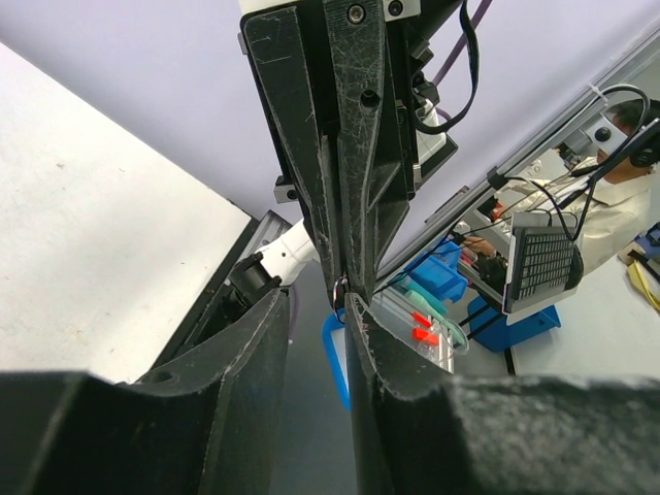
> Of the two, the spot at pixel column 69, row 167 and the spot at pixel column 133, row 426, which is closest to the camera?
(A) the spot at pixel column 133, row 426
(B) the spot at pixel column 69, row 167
A
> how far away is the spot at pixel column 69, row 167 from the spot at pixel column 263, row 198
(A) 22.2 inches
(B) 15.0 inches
B
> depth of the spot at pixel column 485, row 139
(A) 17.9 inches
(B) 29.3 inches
B
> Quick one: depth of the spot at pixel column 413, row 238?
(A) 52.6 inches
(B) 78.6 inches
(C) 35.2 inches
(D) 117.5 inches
C
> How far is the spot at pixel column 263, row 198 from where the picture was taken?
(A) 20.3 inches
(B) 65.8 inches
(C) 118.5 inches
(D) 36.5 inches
D
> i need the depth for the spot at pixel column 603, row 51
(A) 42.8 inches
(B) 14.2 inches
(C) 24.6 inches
C
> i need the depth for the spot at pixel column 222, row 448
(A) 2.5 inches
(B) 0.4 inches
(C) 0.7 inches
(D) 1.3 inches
A
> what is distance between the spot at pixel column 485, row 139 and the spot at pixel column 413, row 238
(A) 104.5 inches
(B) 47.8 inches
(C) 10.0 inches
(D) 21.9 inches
C
